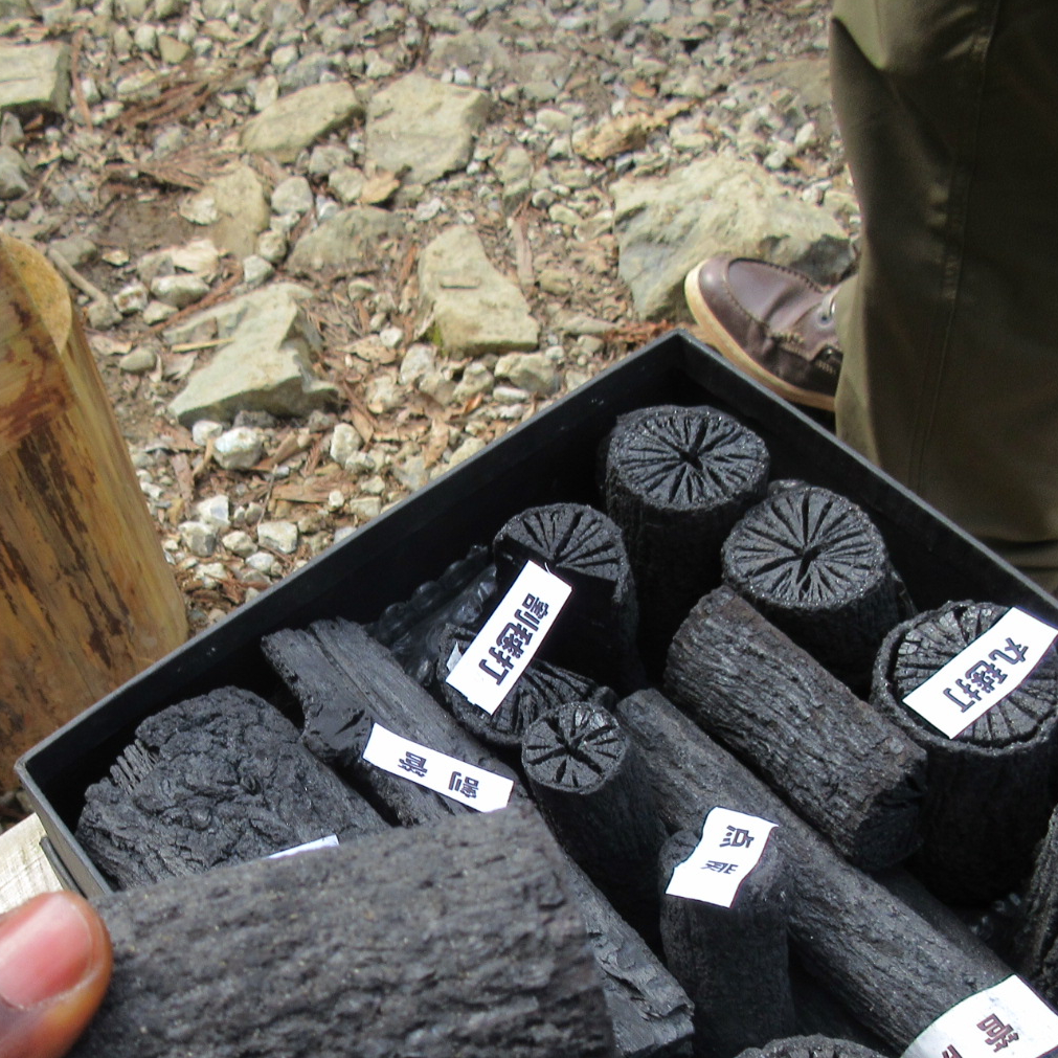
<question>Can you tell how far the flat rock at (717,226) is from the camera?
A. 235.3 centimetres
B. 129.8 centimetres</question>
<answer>B</answer>
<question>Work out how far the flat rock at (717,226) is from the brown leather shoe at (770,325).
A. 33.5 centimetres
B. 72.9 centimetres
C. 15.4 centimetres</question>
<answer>C</answer>
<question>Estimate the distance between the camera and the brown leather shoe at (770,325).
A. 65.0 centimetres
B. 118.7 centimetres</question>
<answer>B</answer>
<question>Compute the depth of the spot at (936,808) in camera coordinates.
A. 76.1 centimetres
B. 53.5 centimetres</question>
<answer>A</answer>
